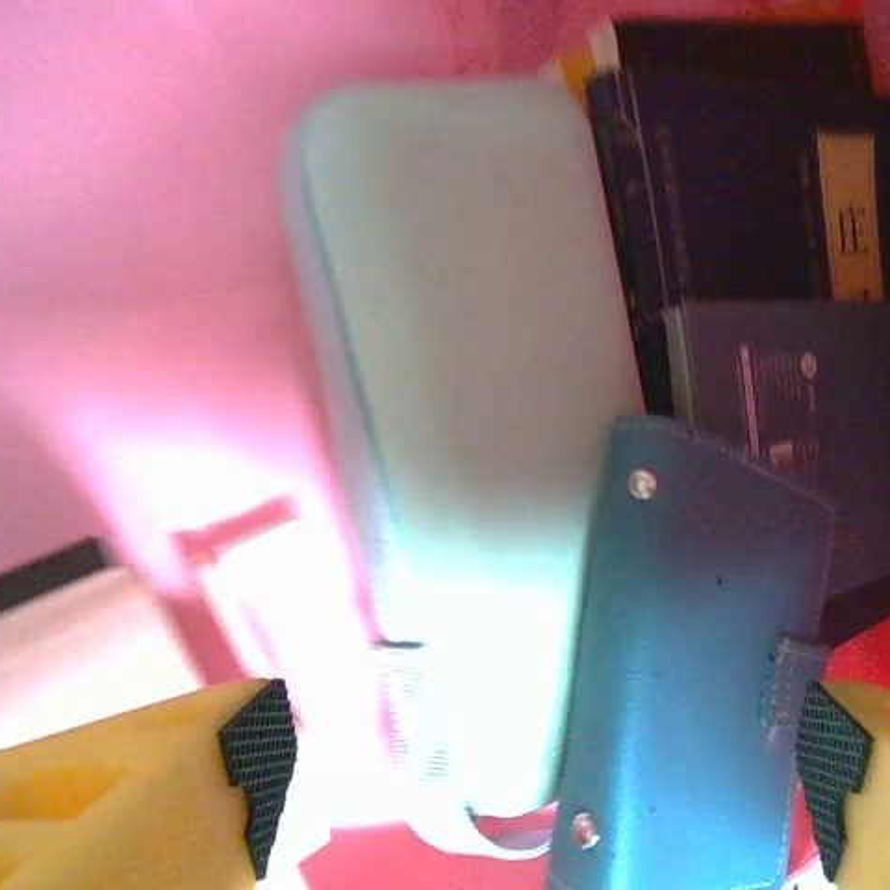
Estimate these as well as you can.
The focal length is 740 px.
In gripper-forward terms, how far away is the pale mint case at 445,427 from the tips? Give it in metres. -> 0.072 metres along the approach axis.
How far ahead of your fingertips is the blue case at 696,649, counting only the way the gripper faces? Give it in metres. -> 0.057 metres or so.
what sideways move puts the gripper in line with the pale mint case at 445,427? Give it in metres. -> Approximately 0.021 metres to the left.
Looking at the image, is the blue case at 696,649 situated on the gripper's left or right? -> I'd say right.
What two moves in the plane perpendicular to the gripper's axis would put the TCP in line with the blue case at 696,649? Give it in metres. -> Move 0.034 metres to the right and 0.039 metres down.
